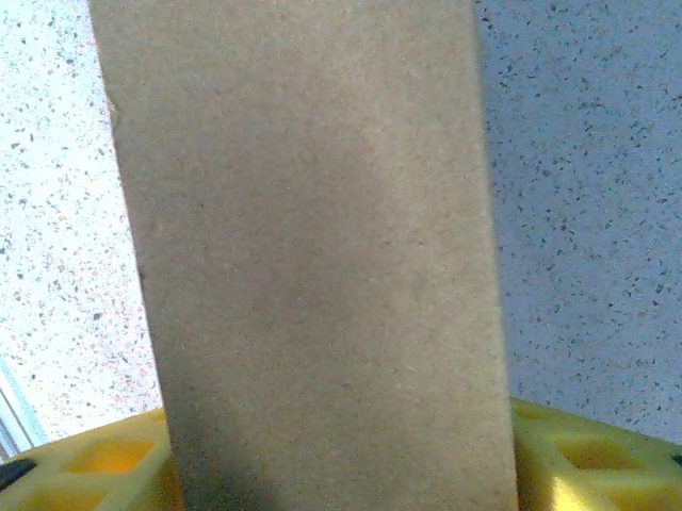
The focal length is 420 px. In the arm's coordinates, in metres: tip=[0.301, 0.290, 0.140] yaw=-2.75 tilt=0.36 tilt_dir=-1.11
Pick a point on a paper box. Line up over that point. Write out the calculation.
Paper box: pixel (308, 267)
Spot straight below the gripper: (348, 414)
Offset right in the image ≈ -0.004 m
Offset up in the image ≈ 0.037 m
Image right, in the arm's axes = (cos(yaw), sin(yaw)) = (cos(-2.75), sin(-2.75)) = (-0.924, -0.382)
Image up, in the arm's axes = (-sin(yaw), cos(yaw)) = (0.382, -0.924)
Move = offset right × image right + offset up × image up = -0.004 × (-0.924, -0.382) + 0.037 × (0.382, -0.924) = (0.018, -0.033) m
Target = tip + move = (0.301, 0.290) + (0.018, -0.033) = (0.319, 0.257) m
Distance to move = √(0.018² + (-0.033)²) = 0.038 m
Lined up before moving (within 0.02 m)? 0.038 ≥ 0.02, so no
